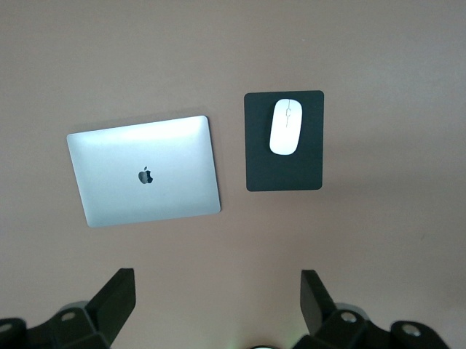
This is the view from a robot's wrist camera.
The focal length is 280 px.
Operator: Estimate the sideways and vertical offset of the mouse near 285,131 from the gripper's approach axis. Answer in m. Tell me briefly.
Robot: Go 0.111 meters to the right and 0.120 meters up.
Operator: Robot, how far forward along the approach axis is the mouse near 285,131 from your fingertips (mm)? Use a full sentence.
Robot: Ignoring sideways offset, the mouse near 285,131 is ahead of the fingertips along the gripper's axis by 417 millimeters.
